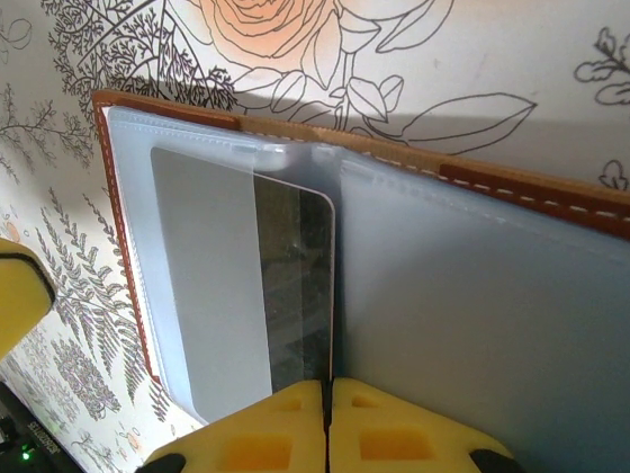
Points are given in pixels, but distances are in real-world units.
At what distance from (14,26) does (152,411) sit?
0.15 metres

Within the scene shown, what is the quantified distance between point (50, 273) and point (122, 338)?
2.38 inches

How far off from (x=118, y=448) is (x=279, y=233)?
8.84 inches

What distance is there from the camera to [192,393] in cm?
13.5

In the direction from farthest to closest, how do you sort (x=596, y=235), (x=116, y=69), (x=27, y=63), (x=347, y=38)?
(x=27, y=63) > (x=116, y=69) > (x=347, y=38) > (x=596, y=235)

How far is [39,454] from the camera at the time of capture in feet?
1.12

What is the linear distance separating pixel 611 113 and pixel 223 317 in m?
0.09

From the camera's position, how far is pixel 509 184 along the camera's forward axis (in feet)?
0.20

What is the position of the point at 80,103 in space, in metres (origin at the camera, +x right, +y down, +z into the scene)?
(-0.072, -0.041, 0.135)

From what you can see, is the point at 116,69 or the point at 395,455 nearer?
the point at 395,455

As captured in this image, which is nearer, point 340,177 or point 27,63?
point 340,177

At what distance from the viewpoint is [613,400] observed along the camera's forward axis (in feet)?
0.18

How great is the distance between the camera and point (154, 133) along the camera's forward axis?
0.10 metres

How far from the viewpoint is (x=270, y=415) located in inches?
2.92

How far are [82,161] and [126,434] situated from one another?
149 mm

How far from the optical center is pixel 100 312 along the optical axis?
7.35 inches

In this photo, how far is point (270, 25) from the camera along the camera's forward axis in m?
0.08

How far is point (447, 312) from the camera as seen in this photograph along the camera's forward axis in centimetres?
6.6

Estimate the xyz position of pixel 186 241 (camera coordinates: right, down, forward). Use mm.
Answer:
(-31, 1, 105)

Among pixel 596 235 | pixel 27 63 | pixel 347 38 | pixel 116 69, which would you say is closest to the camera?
pixel 596 235

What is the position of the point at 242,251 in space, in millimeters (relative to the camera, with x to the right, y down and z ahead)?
(-15, 3, 91)

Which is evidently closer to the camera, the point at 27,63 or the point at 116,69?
the point at 116,69
